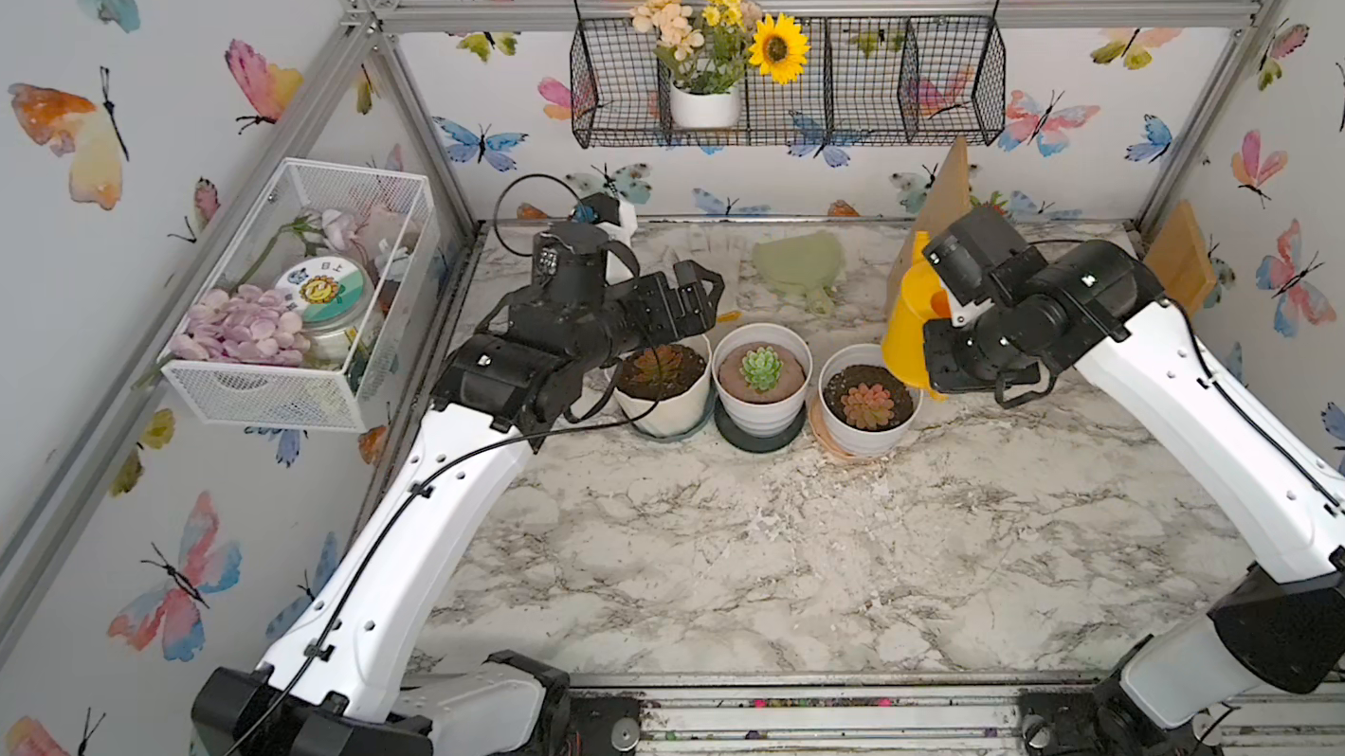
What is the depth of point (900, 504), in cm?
92.1
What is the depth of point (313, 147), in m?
0.81
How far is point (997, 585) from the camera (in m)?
0.85
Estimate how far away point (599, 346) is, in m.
0.58
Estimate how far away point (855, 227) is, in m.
1.25
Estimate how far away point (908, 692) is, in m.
0.79
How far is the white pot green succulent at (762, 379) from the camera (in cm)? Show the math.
Edges: (762, 321), (762, 437)
Actual size ~ 15.2 cm
Size in the image = 437 - 321 = 116 px
Focal length ~ 710 px
Depth = focal length * actual size / size in the image = 710 * 15.2 / 116 = 93.0 cm
